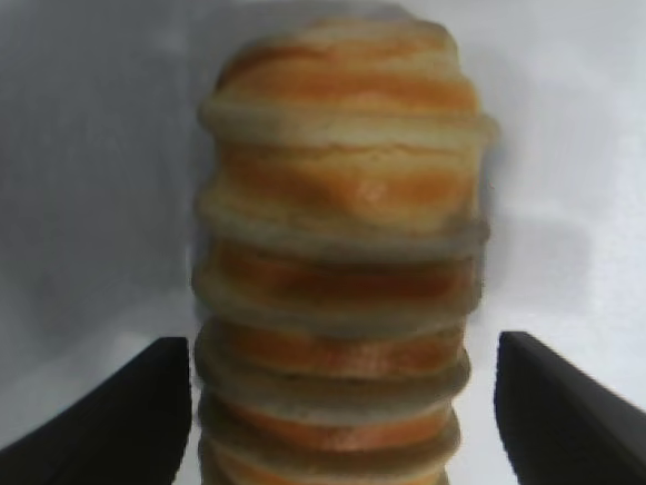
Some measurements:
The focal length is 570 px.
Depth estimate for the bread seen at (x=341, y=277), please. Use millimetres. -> 100 mm
